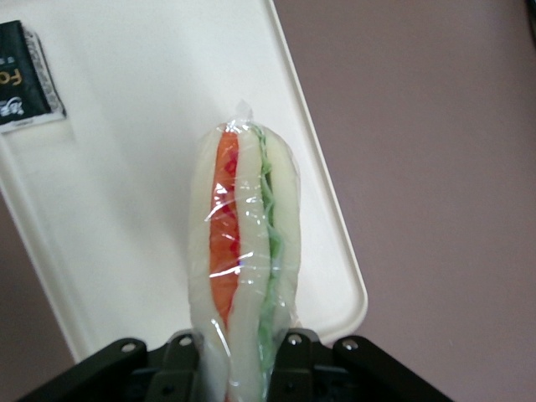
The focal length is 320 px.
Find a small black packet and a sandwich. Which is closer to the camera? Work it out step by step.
Small black packet: pixel (24, 75), depth ≈ 24.6 cm
Sandwich: pixel (242, 260), depth ≈ 13.4 cm
Depths: 13.4 < 24.6
Answer: sandwich
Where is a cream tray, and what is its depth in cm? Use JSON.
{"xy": [141, 167], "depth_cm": 28.6}
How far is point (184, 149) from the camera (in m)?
0.288
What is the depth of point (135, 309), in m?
0.294
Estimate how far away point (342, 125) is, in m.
0.300
